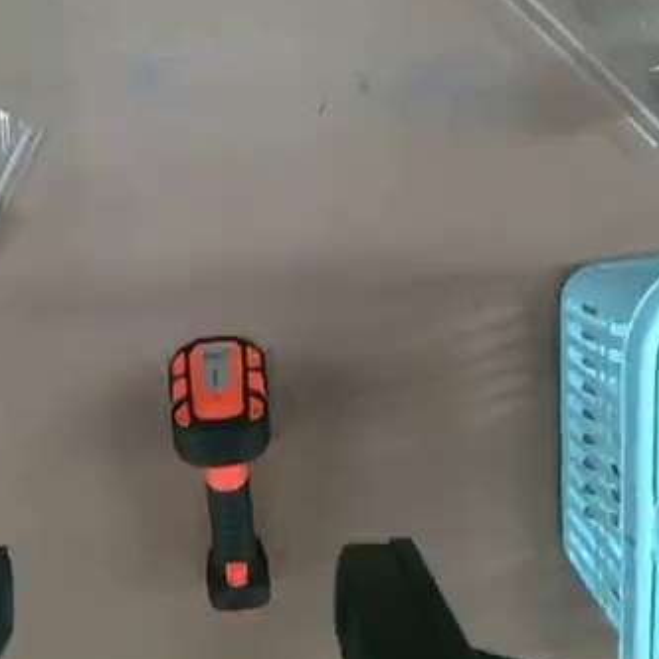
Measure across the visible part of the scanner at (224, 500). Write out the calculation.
Real span ≈ 20.2 cm
Endpoints: (216, 337), (230, 609)
Apparent span = √((230 − 216)² + (609 − 337)²) = 272 px
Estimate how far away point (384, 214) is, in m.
0.574
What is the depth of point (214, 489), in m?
0.546
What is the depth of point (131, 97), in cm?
55.3
